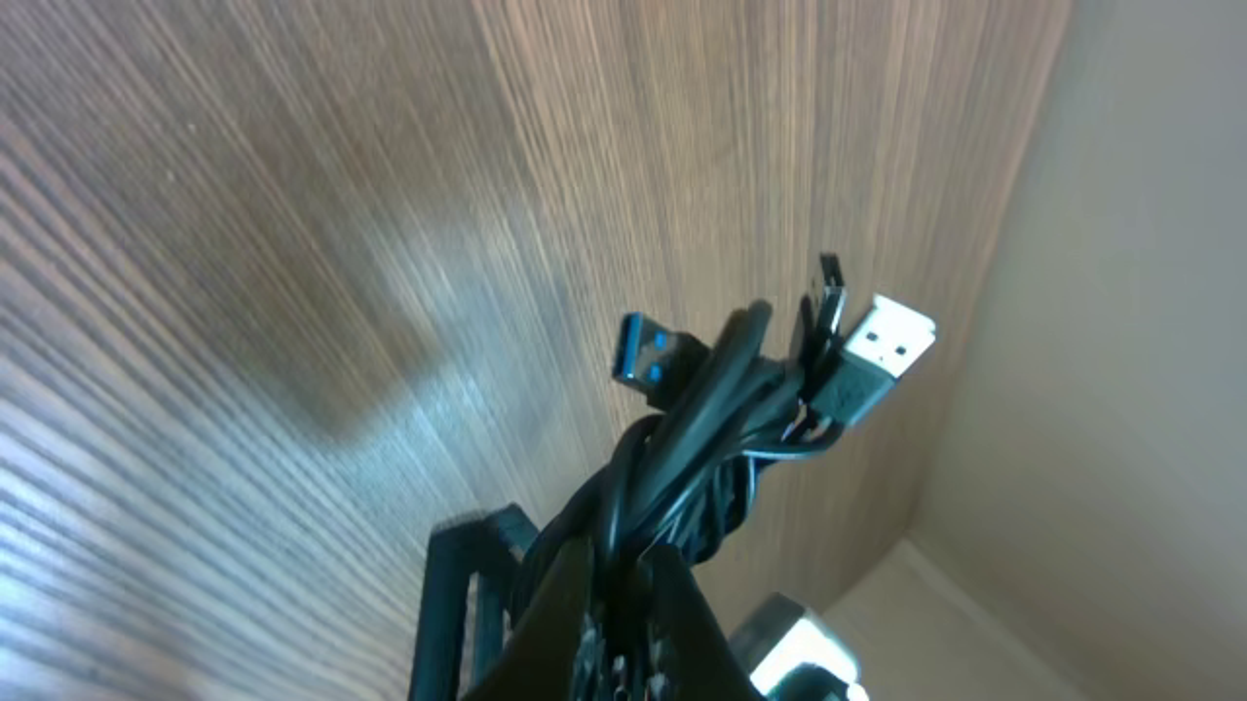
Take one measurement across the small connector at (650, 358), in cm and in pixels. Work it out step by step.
Real span ≈ 1.3 cm
Opposite edges: (631, 386), (669, 332)
Span in pixels = √((669 - 631)² + (386 - 332)²) = 66 px
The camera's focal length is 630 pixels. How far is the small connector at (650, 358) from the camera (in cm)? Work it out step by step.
Depth = focal length × real span / span in pixels = 630 × 1.3 / 66 = 12.4 cm
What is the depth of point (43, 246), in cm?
16.7
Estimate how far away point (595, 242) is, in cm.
27.7
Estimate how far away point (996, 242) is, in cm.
52.6
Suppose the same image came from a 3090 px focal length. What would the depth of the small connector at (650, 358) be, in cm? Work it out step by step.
Depth = focal length × real span / span in pixels = 3090 × 1.3 / 66 = 60.9 cm
